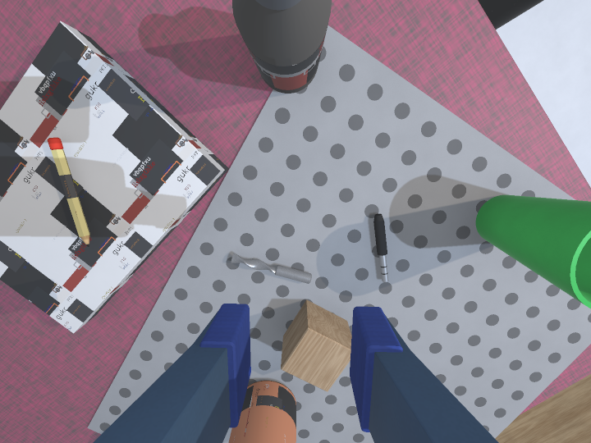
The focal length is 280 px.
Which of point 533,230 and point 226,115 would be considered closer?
point 533,230

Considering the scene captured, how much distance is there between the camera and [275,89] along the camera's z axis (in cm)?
24.1

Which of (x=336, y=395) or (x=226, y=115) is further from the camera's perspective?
(x=336, y=395)

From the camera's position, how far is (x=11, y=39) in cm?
24.2

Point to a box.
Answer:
(110, 172)

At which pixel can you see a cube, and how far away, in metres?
(316, 346), 0.252 metres

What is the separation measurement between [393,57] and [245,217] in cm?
19.3

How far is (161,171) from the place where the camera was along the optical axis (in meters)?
0.23

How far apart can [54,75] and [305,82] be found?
0.19 m

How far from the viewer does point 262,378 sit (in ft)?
1.05

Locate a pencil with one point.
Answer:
(69, 189)

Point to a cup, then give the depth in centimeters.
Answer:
(543, 238), 19.0 centimeters

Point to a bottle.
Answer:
(284, 38)

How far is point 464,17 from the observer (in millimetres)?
235

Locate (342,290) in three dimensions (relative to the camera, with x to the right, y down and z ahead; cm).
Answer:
(4.9, 7.2, 29.3)

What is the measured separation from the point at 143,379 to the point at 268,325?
0.16 metres

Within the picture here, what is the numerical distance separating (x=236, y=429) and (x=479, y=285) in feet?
0.92

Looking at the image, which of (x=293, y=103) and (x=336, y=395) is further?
(x=336, y=395)

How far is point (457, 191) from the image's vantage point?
0.878 ft

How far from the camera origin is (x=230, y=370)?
74 millimetres

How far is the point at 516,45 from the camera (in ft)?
2.75

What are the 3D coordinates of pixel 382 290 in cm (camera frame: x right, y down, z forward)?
(9.0, 7.2, 29.3)

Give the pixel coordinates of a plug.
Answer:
[381,244]
